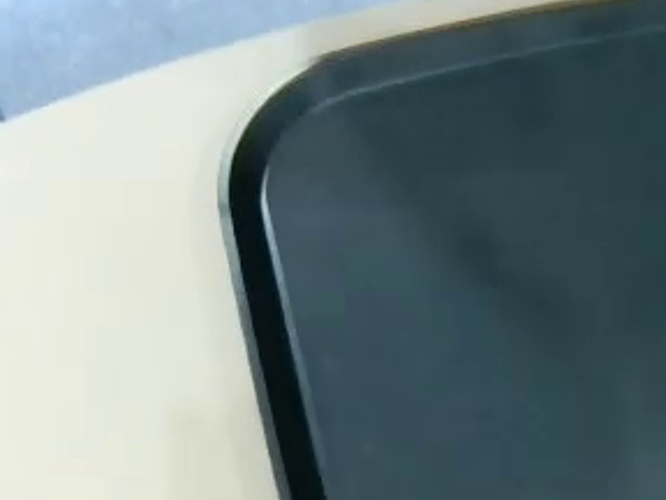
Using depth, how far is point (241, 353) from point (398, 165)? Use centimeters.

About 9.4 centimeters.

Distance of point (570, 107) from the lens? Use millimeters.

I'd say 323 millimeters.

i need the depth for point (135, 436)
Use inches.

Close to 11.8 inches.

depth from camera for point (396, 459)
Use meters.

Around 0.281 meters.

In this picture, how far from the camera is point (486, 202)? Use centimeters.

It's roughly 31.3 centimeters from the lens.

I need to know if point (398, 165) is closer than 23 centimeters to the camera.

no

